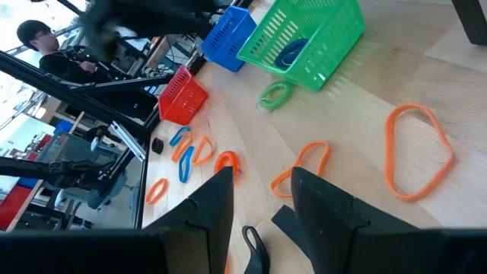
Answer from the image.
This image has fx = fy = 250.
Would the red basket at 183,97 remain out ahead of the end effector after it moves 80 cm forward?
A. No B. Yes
A
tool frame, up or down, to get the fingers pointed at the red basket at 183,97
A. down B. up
A
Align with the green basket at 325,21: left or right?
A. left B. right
B
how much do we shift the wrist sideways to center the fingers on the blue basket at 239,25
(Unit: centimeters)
left: 1.8 cm
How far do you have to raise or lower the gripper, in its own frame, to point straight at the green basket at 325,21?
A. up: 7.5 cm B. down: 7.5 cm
A
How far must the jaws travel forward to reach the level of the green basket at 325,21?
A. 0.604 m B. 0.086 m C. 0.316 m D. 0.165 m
D
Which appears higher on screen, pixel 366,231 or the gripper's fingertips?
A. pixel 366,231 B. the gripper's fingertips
B
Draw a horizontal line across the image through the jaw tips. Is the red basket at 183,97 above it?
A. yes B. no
A
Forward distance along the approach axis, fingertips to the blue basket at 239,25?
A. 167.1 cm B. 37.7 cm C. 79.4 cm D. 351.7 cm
B
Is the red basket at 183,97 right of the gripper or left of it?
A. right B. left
B
